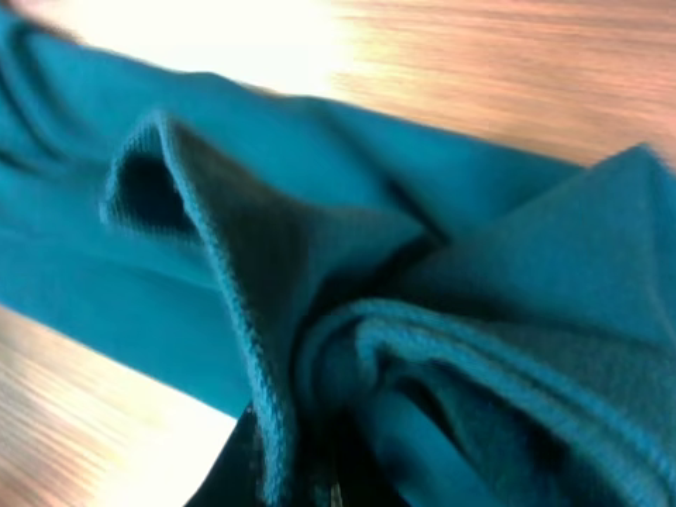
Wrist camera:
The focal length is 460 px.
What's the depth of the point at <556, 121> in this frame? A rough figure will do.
From where the picture was taken, the point at <556, 121> is about 0.17m away.
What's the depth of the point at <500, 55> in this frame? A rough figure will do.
From where the picture was taken, the point at <500, 55> is about 0.17m away.
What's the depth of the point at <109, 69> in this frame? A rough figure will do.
From where the picture was taken, the point at <109, 69> is about 0.22m away.
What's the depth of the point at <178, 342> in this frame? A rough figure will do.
From where the picture was taken, the point at <178, 342> is about 0.23m away.
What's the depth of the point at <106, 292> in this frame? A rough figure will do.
From where the picture was taken, the point at <106, 292> is about 0.24m away.
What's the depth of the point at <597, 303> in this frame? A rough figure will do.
From where the picture was taken, the point at <597, 303> is about 0.14m away.
